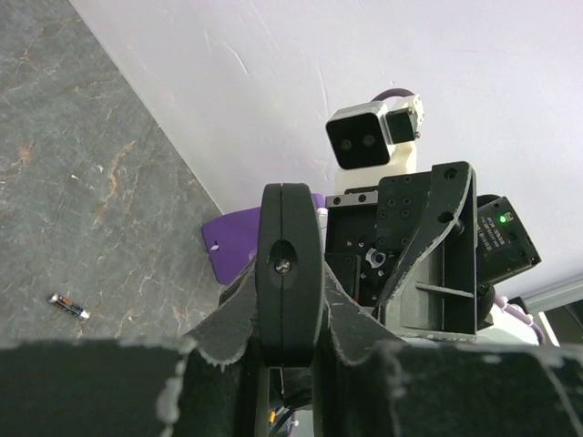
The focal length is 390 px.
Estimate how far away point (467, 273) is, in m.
0.212
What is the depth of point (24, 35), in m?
0.511
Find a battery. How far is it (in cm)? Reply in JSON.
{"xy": [59, 300], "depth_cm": 39.1}
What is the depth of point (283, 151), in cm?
72.8
